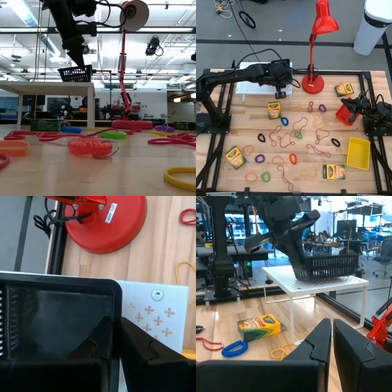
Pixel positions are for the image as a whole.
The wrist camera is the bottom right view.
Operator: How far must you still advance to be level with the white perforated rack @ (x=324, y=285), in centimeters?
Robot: 30.4 cm.
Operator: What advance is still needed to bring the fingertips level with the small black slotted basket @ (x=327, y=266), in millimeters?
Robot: 295 mm.
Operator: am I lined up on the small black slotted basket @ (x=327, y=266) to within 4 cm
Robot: Yes.
